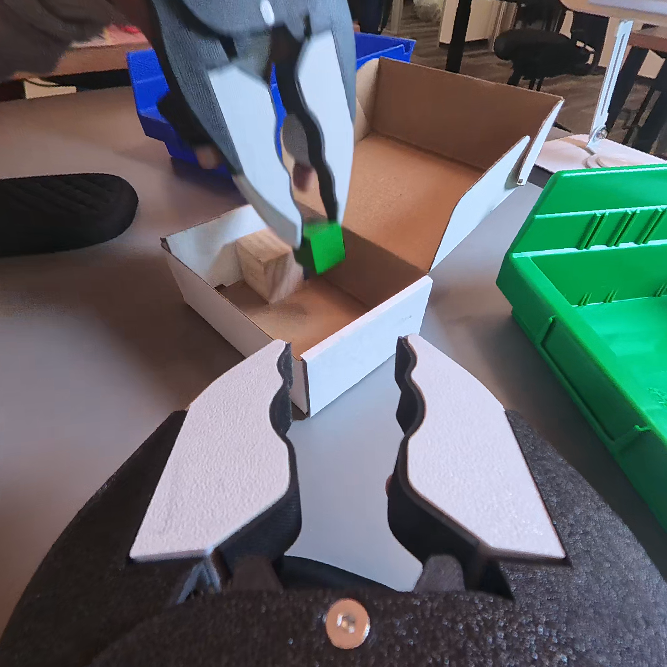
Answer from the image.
Prompt: Estimate depth: the open white mailer box near (359, 346).
Response: Around 21.3 centimetres.

Prompt: Who's farther from the camera here, the plain wooden cube near (267, 268) or the black padded armrest near (19, 213)?
Response: The black padded armrest.

Prompt: Camera-to-blue bin near (152, 86) range?
Response: Around 47.1 centimetres.

Prompt: Which object, the green cube near (324, 247) or the surface at (437, 164), has more distance to the camera?
Response: The surface at (437, 164).

Prompt: between the surface at (173, 147) and the green bin near (648, 346) which is further from camera
Response: The surface at (173, 147).

Prompt: Tell me the distance between the green bin near (648, 346) and the blue bin near (152, 86).
Response: Around 57.3 centimetres.

